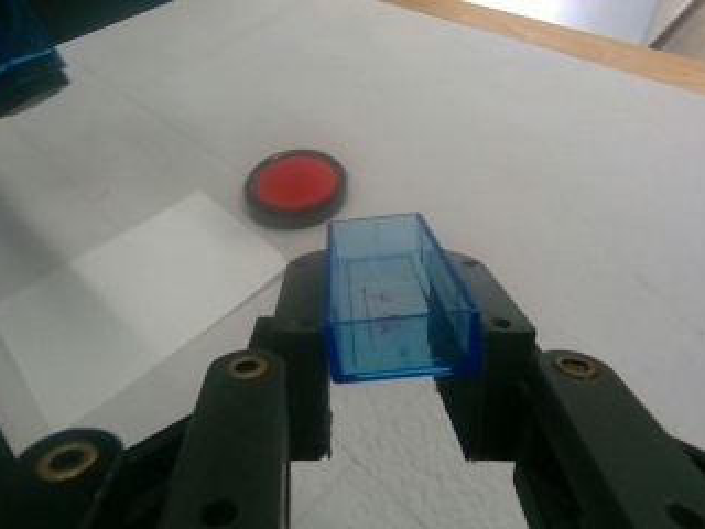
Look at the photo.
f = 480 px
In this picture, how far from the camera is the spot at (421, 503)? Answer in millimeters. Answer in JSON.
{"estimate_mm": 195}

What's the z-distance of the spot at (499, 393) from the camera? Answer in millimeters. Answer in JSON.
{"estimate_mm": 77}

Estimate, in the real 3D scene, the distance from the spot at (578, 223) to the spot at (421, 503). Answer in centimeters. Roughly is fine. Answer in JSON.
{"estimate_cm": 19}

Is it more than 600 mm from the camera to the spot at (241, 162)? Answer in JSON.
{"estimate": false}

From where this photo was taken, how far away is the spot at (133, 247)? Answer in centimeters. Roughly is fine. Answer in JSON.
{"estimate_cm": 30}

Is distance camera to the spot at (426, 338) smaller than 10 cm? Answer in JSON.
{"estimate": true}

